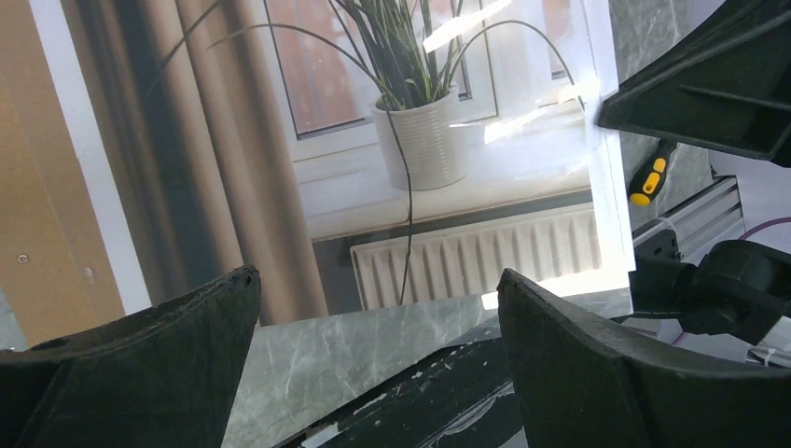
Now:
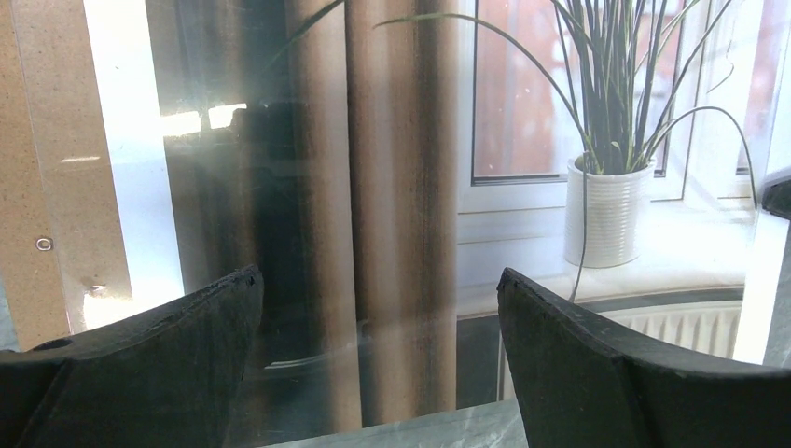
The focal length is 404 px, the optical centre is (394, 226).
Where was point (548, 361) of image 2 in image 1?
on the gripper
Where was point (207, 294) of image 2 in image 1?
on the gripper
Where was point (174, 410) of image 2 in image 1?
on the gripper
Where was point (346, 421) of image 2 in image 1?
hidden
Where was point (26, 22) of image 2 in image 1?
out of view
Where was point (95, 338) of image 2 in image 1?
on the gripper
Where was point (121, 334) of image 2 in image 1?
on the gripper
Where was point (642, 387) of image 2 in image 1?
on the gripper
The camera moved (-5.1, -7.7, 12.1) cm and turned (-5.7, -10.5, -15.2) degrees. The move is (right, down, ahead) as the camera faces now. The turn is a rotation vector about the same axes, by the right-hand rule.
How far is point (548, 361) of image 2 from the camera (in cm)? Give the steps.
Same point in image 1: it moves with the camera, so can't triangulate
Estimated depth ≈ 9.8 cm
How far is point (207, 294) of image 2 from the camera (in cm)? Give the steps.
Same point in image 1: it moves with the camera, so can't triangulate
Estimated depth ≈ 11.0 cm
